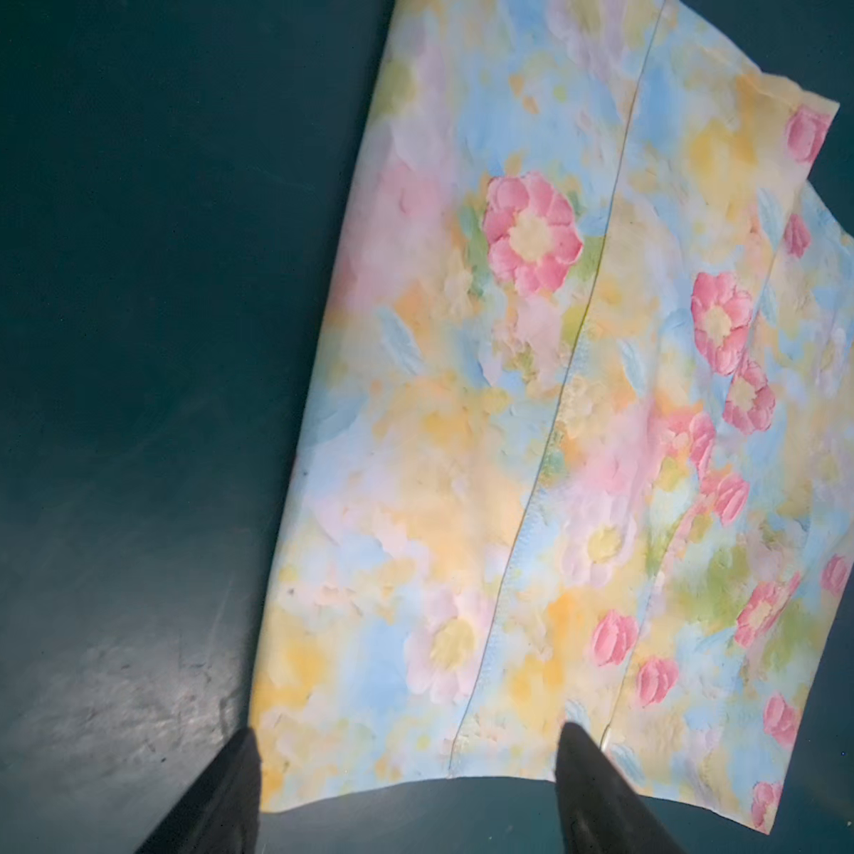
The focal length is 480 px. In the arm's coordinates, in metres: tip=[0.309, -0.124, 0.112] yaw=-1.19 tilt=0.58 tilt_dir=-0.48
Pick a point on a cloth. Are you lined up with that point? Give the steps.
Cloth: at (623, 378)
Going straight down, the gripper lands at: (301, 567)
Gap right in the picture ≈ 0.157 m
Gap up in the picture ≈ 0.065 m
Picture right, in the arm's axes = (cos(yaw), sin(yaw)) = (cos(-1.19), sin(-1.19)) = (0.372, -0.928)
Picture up, in the arm's axes = (-sin(yaw), cos(yaw)) = (0.928, 0.372)
Move = gap right · picture right + gap up · picture up = 0.157 · (0.372, -0.928) + 0.065 · (0.928, 0.372) = (0.119, -0.122) m
Goal = tip + move = (0.309, -0.124) + (0.119, -0.122) = (0.428, -0.246) m
Length of the move = √(0.119² + (-0.122)²) = 0.170 m
Lined up (within 0.02 m)? 0.170 ≥ 0.02, so no
